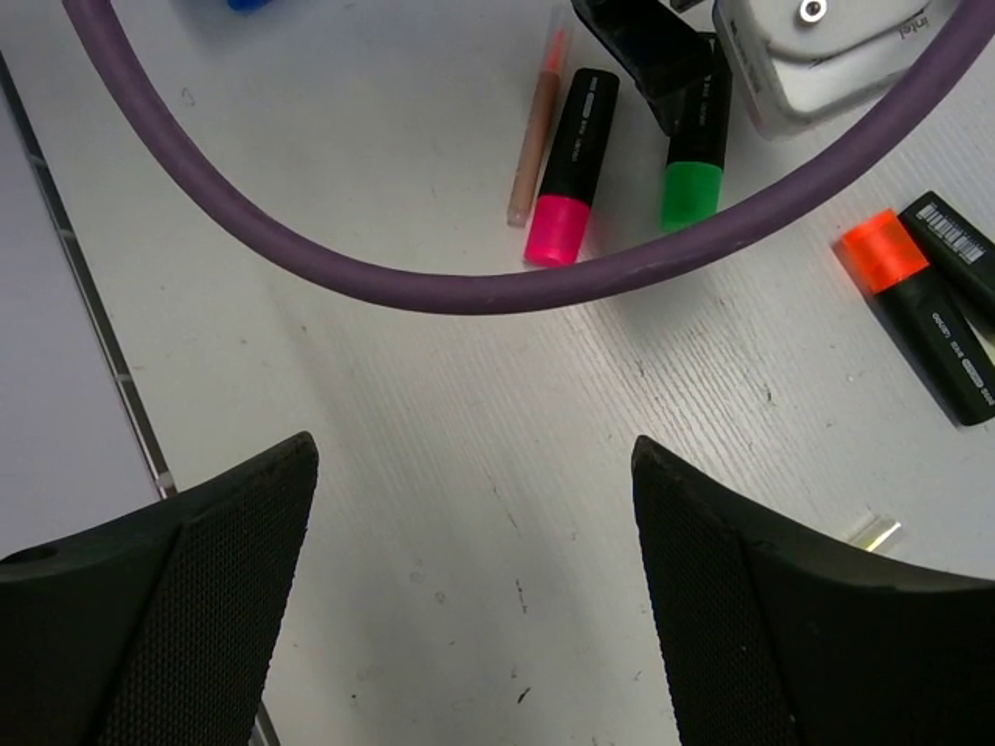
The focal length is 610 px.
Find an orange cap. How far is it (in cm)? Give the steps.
Position in the image: (886, 257)
Edge pixels: (864, 222), (898, 281)
Span in the image = sqrt((898 - 864)**2 + (281 - 222)**2) = 68 px
True span ~ 3.1 cm
Distance from the camera = focal length * true span / span in the image = 610 * 3.1 / 68 = 27.8 cm
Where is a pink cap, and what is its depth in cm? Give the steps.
Position in the image: (557, 224)
Edge pixels: (532, 226), (582, 238)
Span in the image = sqrt((582 - 532)**2 + (238 - 226)**2) = 51 px
True span ~ 2.5 cm
Distance from the camera = focal length * true span / span in the image = 610 * 2.5 / 51 = 29.9 cm
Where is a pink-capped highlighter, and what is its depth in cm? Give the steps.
Position in the image: (571, 174)
Edge pixels: (548, 162), (599, 175)
Span in the image = sqrt((599 - 548)**2 + (175 - 162)**2) = 53 px
True span ~ 2.6 cm
Distance from the camera = focal length * true span / span in the image = 610 * 2.6 / 53 = 29.9 cm
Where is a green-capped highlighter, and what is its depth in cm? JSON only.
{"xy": [695, 159], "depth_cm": 29.3}
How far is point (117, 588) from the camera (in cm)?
7.3
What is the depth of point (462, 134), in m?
0.33
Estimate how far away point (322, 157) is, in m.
0.34
